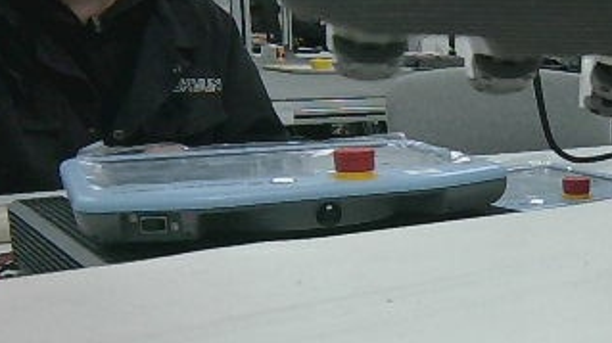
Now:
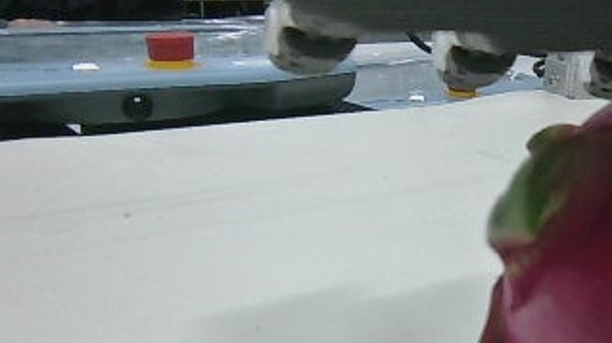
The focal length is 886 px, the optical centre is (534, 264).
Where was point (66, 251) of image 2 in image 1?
[356, 331]
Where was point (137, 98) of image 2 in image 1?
[328, 206]
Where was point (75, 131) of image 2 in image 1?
[274, 237]
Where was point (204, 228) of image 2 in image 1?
[458, 310]
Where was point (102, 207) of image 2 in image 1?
[360, 295]
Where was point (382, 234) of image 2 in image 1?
out of view
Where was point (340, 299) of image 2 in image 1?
out of view
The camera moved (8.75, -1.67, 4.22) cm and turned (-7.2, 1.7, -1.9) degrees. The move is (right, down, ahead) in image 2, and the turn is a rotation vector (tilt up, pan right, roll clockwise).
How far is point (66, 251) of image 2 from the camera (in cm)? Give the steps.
In image 1: (356, 331)
Lens distortion: small
Corrected for the turn = (356, 331) rotated by (7.2, -1.7, 1.9) degrees = (328, 213)
Shift in x = 328 − 66 = 262 px
Pixels from centre = 328 − 534 = -206 px
Depth = (focal length × move right − pixels from centre × move ahead) ÷ shift = (886 × 8.75 − (-206) × 4.22) ÷ 262 = (7752.5 − (-869.32)) ÷ 262 = 8621.82 ÷ 262 = 32.9 cm
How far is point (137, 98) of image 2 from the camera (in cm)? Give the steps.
In image 1: (328, 206)
Lens distortion: small
Corrected for the turn = (328, 206) rotated by (7.2, -1.7, 1.9) degrees = (300, 84)
Shift in x = 300 − 137 = 163 px
Pixels from centre = 300 − 534 = -234 px
Depth = (focal length × move right − pixels from centre × move ahead) ÷ shift = (886 × 8.75 − (-234) × 4.22) ÷ 163 = (7752.5 − (-987.48)) ÷ 163 = 8739.98 ÷ 163 = 53.6 cm
